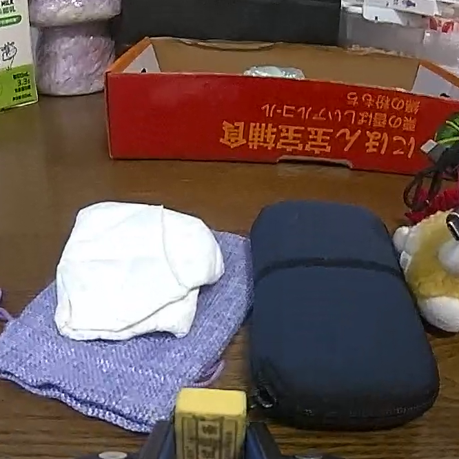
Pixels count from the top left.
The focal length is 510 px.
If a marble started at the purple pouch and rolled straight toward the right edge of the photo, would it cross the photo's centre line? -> Yes.
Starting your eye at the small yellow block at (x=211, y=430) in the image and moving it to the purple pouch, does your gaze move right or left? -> Left.
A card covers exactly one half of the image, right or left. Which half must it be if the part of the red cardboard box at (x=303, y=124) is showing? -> Left.
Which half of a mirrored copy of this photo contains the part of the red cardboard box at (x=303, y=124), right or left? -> Left.
